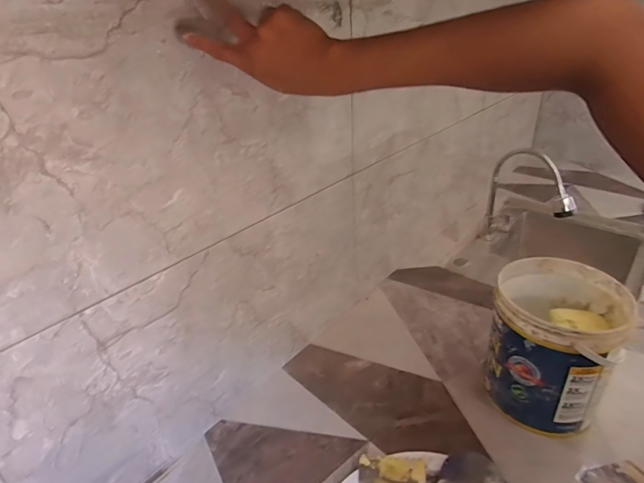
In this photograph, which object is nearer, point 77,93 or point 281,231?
point 77,93

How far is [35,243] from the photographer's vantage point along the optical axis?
0.377 metres

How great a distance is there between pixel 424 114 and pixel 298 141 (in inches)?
15.15

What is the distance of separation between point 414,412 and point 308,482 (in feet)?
0.629

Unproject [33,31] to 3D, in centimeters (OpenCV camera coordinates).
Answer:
(-23.7, -17.3, 32.8)

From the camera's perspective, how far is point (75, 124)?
37.0 cm

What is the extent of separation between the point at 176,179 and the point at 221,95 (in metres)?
0.115

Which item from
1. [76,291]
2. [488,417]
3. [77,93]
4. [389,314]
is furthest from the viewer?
[389,314]

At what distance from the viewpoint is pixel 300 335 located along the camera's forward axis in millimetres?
756

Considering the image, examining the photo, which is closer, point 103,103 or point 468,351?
point 103,103

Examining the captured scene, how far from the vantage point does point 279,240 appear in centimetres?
63.9

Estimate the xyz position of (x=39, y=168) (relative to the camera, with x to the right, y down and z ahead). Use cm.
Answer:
(-25.4, -6.6, 36.1)

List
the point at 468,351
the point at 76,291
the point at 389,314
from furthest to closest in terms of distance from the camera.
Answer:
the point at 389,314 > the point at 468,351 > the point at 76,291

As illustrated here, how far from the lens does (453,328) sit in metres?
0.787

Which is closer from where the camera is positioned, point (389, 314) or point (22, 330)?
point (22, 330)

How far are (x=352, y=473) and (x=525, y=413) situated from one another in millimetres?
264

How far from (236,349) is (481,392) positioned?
1.310ft

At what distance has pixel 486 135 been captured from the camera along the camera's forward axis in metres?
1.223

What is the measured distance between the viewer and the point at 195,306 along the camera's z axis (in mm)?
552

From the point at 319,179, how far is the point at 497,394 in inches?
17.23

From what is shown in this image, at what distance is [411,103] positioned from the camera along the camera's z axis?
2.636ft

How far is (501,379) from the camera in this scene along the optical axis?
1.949 ft

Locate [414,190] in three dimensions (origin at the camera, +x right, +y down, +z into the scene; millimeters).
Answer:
(217, -121, 944)
